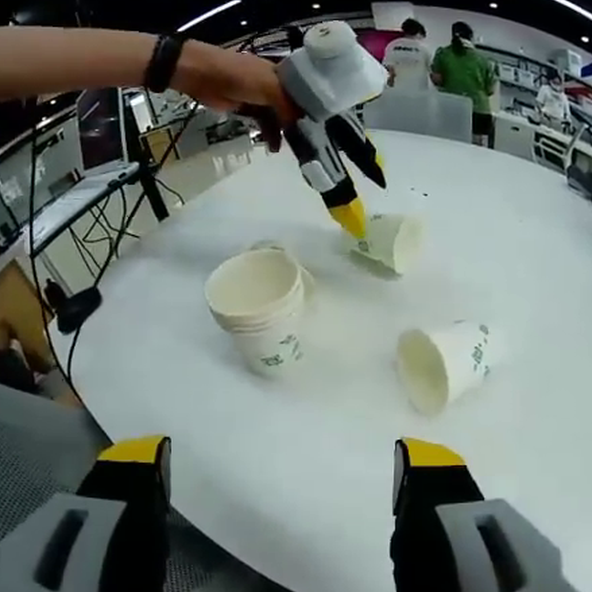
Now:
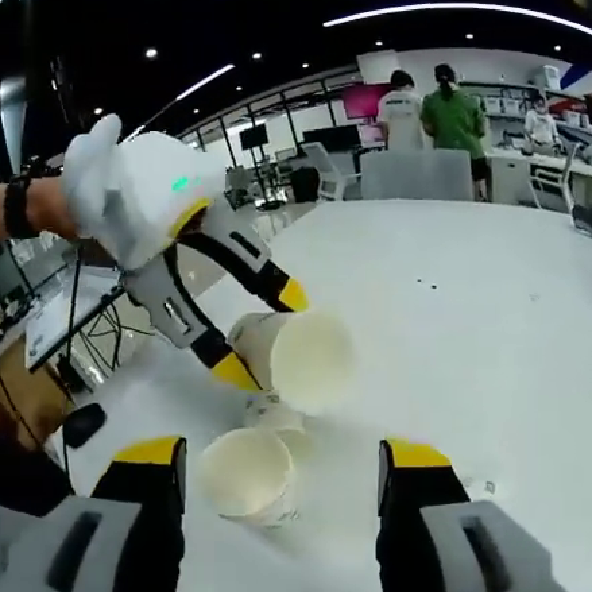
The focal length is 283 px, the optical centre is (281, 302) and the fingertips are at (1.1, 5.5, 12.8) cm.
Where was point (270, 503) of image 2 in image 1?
[273, 312]
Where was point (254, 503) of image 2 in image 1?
[255, 303]
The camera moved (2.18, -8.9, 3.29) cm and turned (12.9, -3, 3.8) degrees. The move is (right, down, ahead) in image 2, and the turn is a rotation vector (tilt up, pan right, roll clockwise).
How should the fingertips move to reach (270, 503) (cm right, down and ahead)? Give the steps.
Same point in image 1: (273, 312)
Lens distortion: too large to triangulate
Estimated depth ≈ 15.6 cm
Right of the camera ≈ -0.7 cm
Down from the camera ≈ 13.6 cm
Offset = (right, down, depth) − fingertips = (-0.7, 13.6, 15.6) − (1.1, 5.5, 12.8) = (-1.8, 8.1, 2.8) cm
Between the fingers? no
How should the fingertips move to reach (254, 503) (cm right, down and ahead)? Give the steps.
Same point in image 1: (255, 303)
Lens distortion: too large to triangulate
Estimated depth ≈ 15.9 cm
Right of the camera ≈ -1.9 cm
Down from the camera ≈ 13.9 cm
Offset = (right, down, depth) − fingertips = (-1.9, 13.9, 15.9) − (1.1, 5.5, 12.8) = (-3.0, 8.4, 3.1) cm
Between the fingers? no
